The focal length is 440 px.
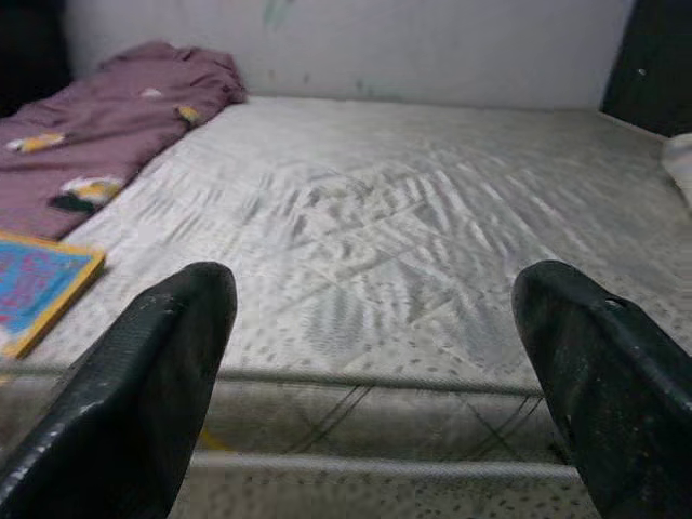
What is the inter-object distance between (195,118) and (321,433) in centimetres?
94.7

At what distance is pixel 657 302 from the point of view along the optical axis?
495 mm

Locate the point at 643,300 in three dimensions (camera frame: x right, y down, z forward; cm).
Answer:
(33.6, 4.2, 49.6)

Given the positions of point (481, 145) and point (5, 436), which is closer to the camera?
point (5, 436)

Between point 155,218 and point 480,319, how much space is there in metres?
0.473

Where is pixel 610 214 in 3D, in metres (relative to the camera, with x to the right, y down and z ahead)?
(0.435, -0.080, 0.723)

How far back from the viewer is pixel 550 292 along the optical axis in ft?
0.279

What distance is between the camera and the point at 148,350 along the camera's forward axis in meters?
0.063

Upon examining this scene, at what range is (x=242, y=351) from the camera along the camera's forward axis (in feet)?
1.299

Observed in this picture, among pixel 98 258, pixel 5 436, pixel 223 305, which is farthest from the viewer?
pixel 98 258

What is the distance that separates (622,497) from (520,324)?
0.132ft

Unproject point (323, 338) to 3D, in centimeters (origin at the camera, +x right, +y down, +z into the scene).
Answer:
(-2.4, 7.2, 41.3)

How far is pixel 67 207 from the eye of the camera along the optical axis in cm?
61.8

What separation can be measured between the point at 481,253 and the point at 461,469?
0.293 metres

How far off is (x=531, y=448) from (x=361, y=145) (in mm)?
775

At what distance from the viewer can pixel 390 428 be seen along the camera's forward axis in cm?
35.9

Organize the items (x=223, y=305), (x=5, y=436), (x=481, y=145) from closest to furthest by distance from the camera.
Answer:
(x=223, y=305), (x=5, y=436), (x=481, y=145)

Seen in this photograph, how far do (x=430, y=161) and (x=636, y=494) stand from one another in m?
0.901

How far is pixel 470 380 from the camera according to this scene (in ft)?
1.239

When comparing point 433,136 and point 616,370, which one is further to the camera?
point 433,136

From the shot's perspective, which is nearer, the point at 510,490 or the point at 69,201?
the point at 510,490

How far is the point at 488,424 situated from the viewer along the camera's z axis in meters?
0.363

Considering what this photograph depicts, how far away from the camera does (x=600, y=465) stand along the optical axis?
0.069 m
